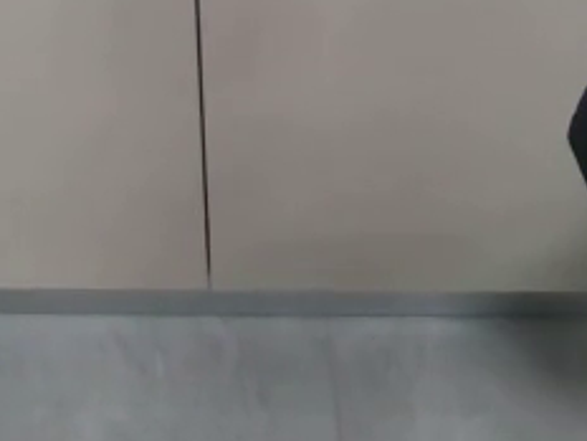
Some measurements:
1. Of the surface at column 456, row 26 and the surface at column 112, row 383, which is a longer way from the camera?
Given the surface at column 456, row 26 and the surface at column 112, row 383, the farther one from the lens is the surface at column 112, row 383.
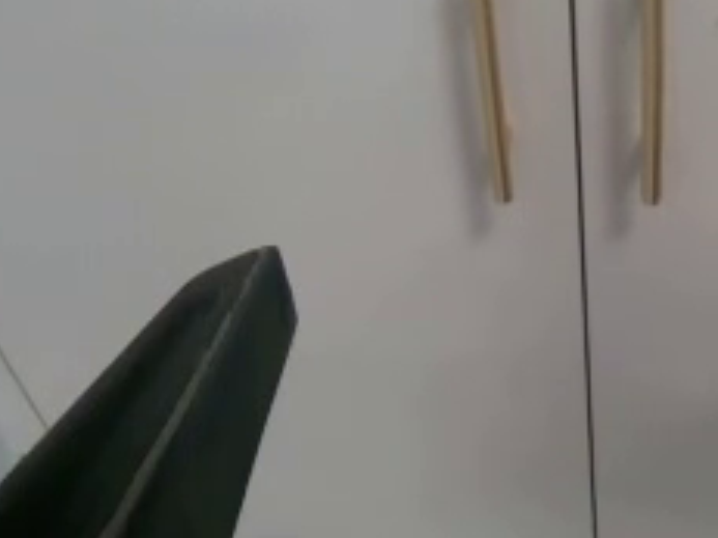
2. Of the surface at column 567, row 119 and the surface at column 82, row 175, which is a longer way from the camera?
Given the surface at column 567, row 119 and the surface at column 82, row 175, the farther one from the lens is the surface at column 82, row 175.
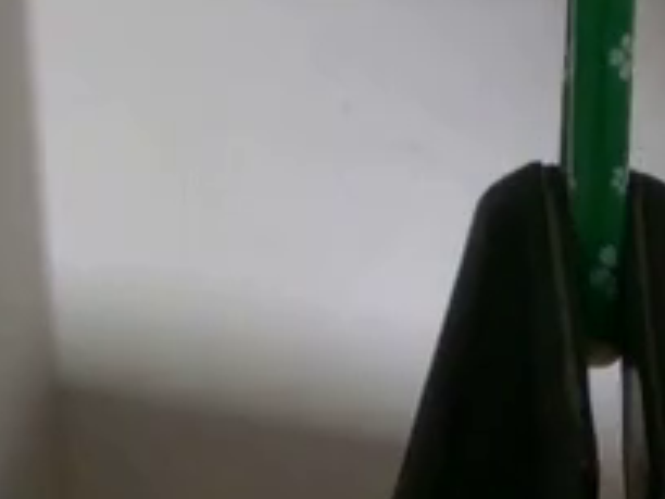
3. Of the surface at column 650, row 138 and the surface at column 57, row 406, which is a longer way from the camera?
Given the surface at column 650, row 138 and the surface at column 57, row 406, the farther one from the lens is the surface at column 57, row 406.
